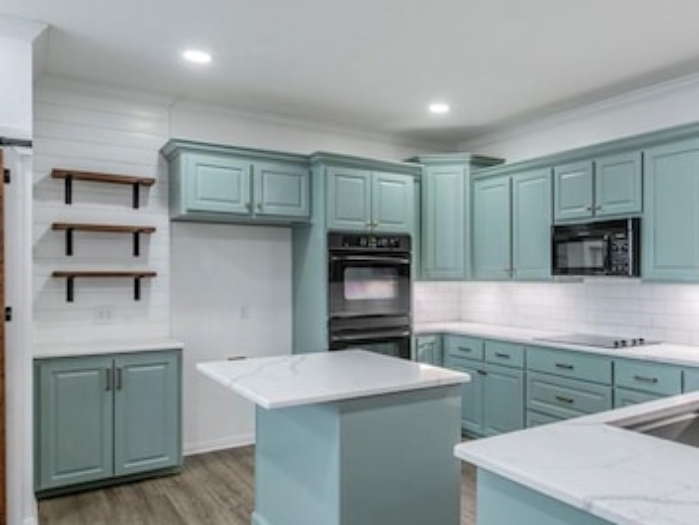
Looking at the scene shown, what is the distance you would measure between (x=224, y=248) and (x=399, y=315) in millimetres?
1511

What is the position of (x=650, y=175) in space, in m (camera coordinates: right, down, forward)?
(2.02, -0.59, 3.66)

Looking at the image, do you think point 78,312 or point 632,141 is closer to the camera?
point 632,141

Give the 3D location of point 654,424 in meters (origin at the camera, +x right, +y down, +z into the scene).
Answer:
(0.98, 0.52, 1.74)

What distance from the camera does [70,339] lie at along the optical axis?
450 centimetres

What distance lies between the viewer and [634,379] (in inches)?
133

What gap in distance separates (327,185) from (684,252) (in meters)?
2.68

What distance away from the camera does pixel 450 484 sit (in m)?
2.69

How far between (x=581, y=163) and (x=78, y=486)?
13.3ft

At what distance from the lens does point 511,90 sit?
4235mm

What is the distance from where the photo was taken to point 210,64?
13.2ft

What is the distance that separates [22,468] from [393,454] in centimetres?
217

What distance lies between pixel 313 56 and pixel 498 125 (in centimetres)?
219

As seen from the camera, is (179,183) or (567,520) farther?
(179,183)

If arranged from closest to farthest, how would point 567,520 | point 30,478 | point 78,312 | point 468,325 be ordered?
point 567,520 < point 30,478 < point 78,312 < point 468,325

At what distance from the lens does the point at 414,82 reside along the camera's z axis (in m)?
4.13

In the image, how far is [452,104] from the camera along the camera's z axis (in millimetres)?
4647

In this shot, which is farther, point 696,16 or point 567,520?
point 696,16

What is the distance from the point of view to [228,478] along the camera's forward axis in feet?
14.1

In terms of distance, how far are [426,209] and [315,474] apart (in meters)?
3.09

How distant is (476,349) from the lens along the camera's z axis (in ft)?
15.6

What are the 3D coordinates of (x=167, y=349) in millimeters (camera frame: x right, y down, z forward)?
(-1190, 597, 4325)

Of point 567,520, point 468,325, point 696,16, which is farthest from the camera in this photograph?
point 468,325
